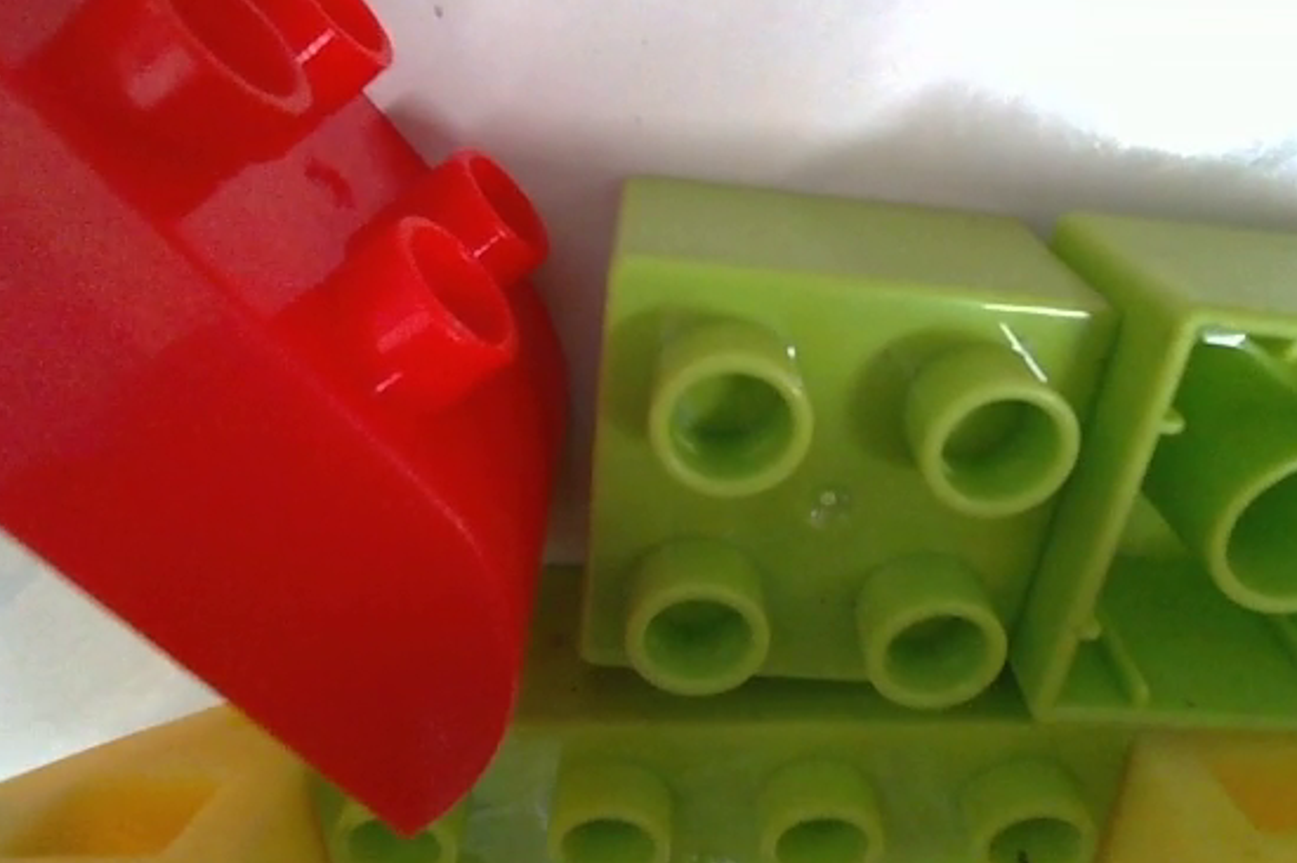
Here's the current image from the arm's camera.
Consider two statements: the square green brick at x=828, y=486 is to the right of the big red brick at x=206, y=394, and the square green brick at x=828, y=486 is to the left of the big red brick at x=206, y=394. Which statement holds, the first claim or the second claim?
the first claim
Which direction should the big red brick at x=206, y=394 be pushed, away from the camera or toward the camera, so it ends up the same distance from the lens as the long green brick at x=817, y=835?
away from the camera
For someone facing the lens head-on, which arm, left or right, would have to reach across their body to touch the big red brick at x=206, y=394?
left
